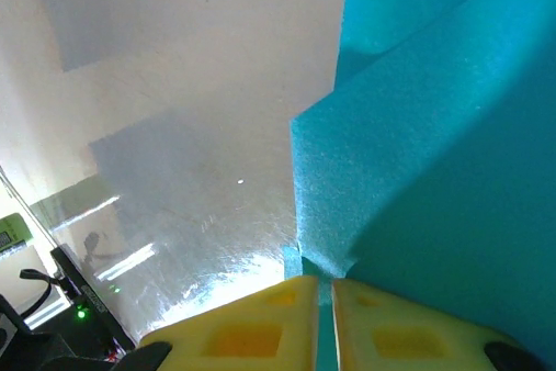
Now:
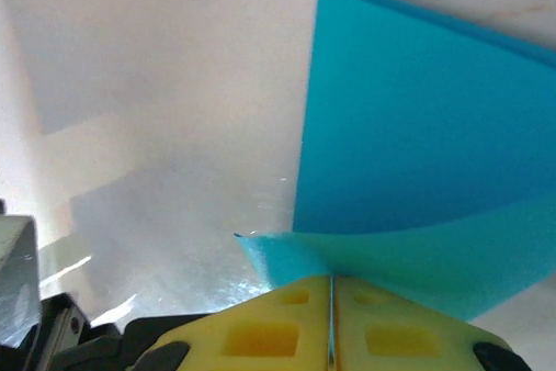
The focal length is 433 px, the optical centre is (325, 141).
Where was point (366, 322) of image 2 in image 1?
on the gripper
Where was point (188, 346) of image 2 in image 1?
on the gripper
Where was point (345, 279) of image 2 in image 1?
on the gripper
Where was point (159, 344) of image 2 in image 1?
on the gripper
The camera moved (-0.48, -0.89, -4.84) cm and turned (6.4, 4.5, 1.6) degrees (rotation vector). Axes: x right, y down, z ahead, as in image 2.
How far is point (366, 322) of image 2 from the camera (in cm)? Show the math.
Match in image 1: it moves with the camera, so can't triangulate
Depth ≈ 7.0 cm
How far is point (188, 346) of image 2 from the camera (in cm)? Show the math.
Match in image 1: it moves with the camera, so can't triangulate
Depth ≈ 6.3 cm
